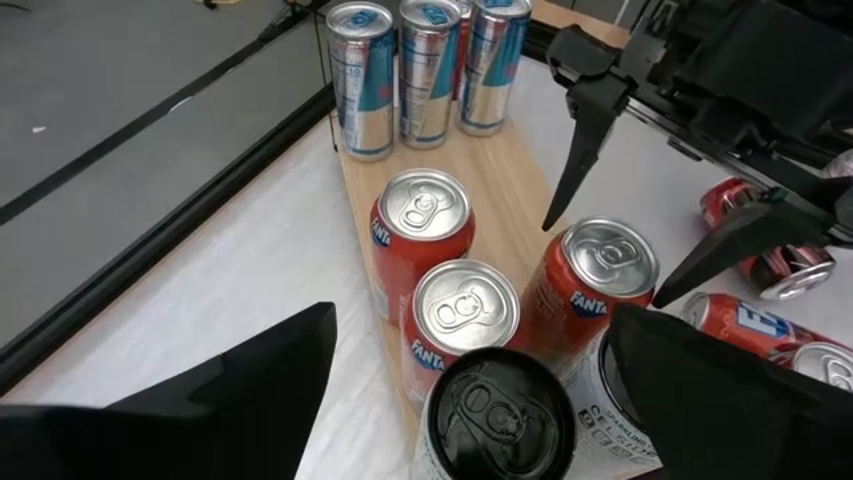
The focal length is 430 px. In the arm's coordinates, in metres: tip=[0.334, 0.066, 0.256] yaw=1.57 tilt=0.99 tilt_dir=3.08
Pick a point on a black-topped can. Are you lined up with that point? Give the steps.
Black-topped can: at (496, 435)
Going straight down, the gripper lands at: (443, 395)
Offset right in the image ≈ 0.018 m
Offset up in the image ≈ -0.013 m
Image right, in the arm's axes = (cos(yaw), sin(yaw)) = (cos(1.57), sin(1.57)) = (0.001, 1.000)
Image up, in the arm's axes = (-sin(yaw), cos(yaw)) = (-1.000, 0.001)
Move = offset right * image right + offset up * image up = 0.018 * (0.001, 1.000) + (-0.013) * (-1.000, 0.001) = (0.013, 0.018) m
Goal = tip + move = (0.334, 0.066) + (0.013, 0.018) = (0.347, 0.084) m
Length of the move = sqrt(0.013^2 + 0.018^2) = 0.022 m
Lined up (within 0.02 m)? 0.022 >= 0.02, so no
